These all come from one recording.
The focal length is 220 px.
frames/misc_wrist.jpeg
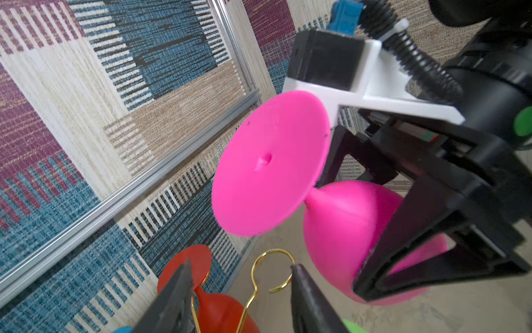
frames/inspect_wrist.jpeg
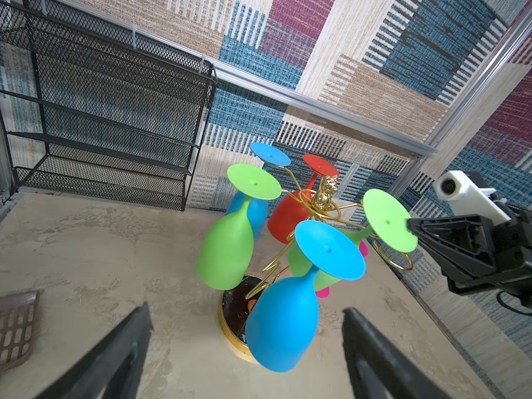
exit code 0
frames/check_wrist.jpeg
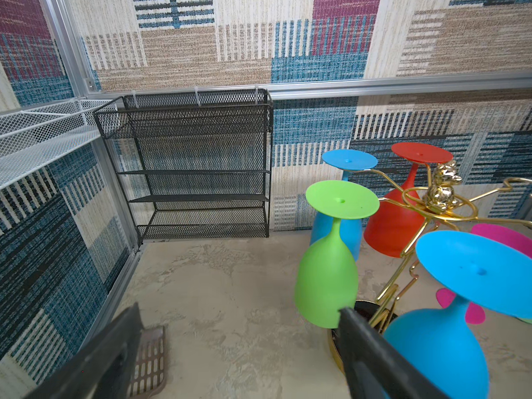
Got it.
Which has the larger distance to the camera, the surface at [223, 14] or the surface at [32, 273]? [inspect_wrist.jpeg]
The surface at [223, 14].
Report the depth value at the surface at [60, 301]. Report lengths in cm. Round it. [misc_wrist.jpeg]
About 37 centimeters.
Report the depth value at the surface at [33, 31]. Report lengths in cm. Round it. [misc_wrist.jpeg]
About 32 centimeters.
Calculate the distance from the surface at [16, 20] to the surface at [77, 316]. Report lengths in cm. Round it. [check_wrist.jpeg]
About 53 centimeters.
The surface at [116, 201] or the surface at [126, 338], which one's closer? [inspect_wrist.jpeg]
The surface at [126, 338].
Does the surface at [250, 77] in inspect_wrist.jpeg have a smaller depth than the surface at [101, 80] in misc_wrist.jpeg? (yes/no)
No.
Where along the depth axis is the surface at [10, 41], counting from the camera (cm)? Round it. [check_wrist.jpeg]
About 31 centimeters.
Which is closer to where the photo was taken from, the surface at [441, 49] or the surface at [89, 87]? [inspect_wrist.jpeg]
The surface at [89, 87].
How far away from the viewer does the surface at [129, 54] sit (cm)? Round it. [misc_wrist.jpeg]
About 45 centimeters.
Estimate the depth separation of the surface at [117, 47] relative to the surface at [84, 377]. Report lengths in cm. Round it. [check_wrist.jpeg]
About 38 centimeters.
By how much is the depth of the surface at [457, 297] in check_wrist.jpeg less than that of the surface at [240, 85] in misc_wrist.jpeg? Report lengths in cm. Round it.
55 centimeters.
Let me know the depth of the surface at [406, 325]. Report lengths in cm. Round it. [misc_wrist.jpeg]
About 45 centimeters.
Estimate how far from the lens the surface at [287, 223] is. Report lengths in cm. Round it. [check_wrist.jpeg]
About 72 centimeters.
